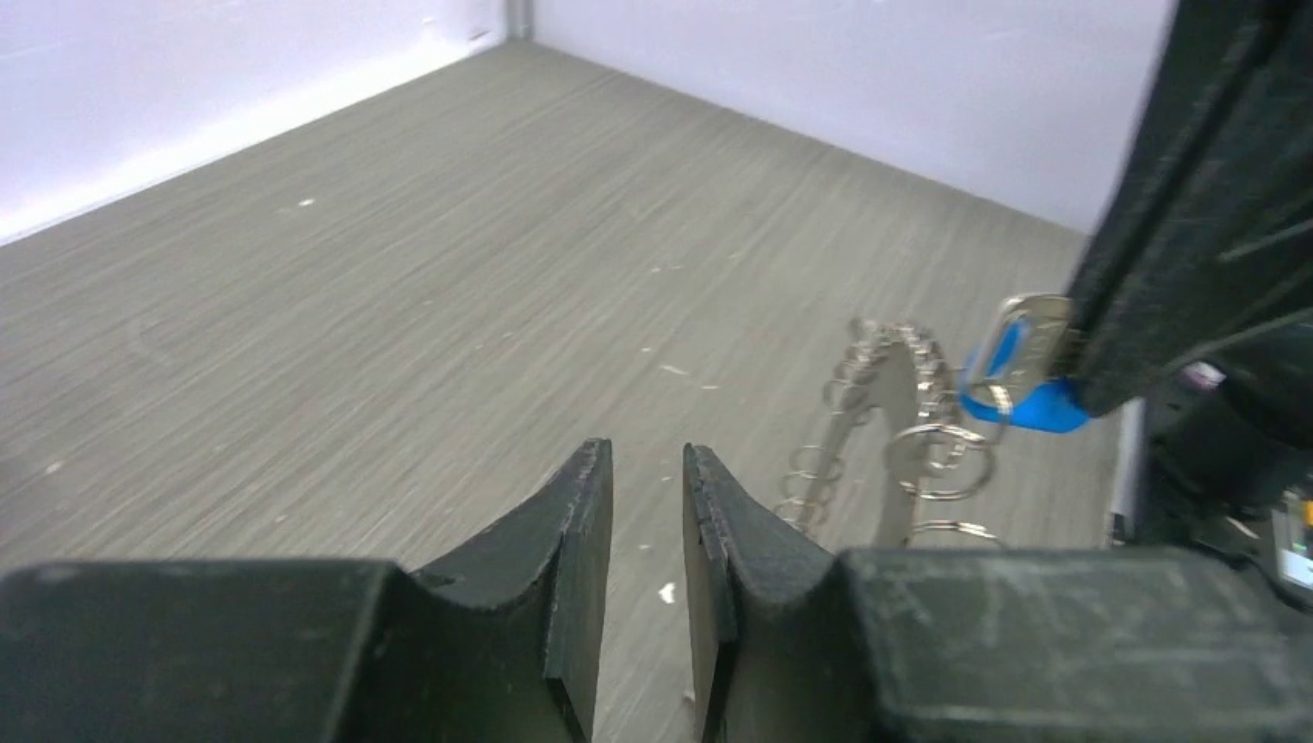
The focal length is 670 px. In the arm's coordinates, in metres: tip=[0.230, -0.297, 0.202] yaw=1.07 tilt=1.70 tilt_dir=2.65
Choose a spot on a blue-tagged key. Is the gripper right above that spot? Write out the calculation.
Blue-tagged key: pixel (1010, 364)
Where the gripper would land: below the image
Error right in the image ~ 0.070 m
Error up in the image ~ 0.001 m
Image right, in the arm's axes = (cos(yaw), sin(yaw)) = (cos(1.07), sin(1.07)) = (0.480, 0.877)
Image up, in the arm's axes = (-sin(yaw), cos(yaw)) = (-0.877, 0.480)
Move = error right * image right + error up * image up = 0.070 * (0.480, 0.877) + 0.001 * (-0.877, 0.480) = (0.033, 0.062) m
New position = tip + move = (0.230, -0.297) + (0.033, 0.062) = (0.263, -0.235) m
Distance to move = sqrt(0.033**2 + 0.062**2) = 0.070 m
Lined up (within 0.02 m)? 0.070 >= 0.02, so no
